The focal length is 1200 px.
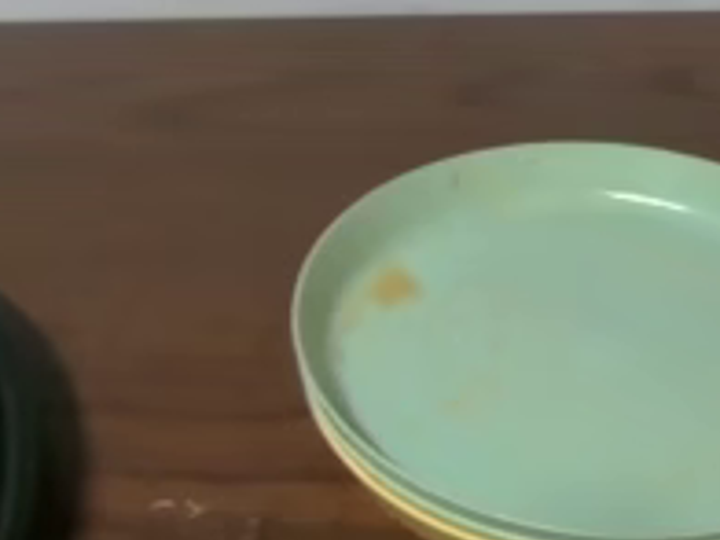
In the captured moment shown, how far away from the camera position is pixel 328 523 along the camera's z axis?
33.3cm

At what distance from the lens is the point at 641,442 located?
1.112ft

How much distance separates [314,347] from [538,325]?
73 millimetres

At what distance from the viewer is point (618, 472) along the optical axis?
331mm

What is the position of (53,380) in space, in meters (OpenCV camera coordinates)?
(-0.092, 0.033, 0.392)

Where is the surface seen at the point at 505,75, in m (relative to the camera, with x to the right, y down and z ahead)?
(0.068, -0.090, 0.543)

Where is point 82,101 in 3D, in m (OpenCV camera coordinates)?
(-0.119, -0.075, 0.548)

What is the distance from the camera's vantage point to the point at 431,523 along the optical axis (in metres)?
0.308

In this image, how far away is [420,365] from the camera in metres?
0.370

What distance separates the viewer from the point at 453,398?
359 mm

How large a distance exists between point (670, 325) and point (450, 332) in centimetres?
7.1

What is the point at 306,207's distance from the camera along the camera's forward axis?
46.3 centimetres

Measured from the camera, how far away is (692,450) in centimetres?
33.4

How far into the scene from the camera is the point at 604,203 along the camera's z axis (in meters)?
0.414
